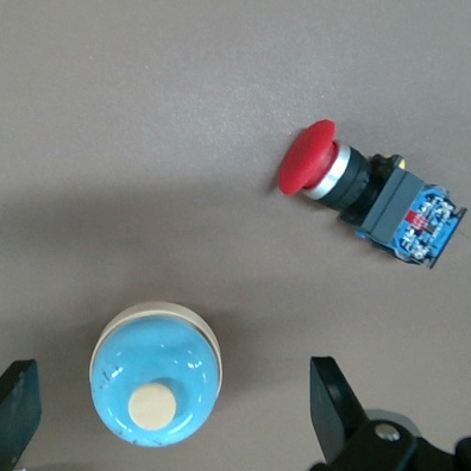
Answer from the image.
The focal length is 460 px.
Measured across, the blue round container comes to 5.8 cm.
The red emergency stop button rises 3.4 cm from the table.
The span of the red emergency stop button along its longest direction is 3.4 cm.
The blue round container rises 4.1 cm from the table.
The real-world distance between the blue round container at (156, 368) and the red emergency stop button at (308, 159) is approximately 10.9 cm.
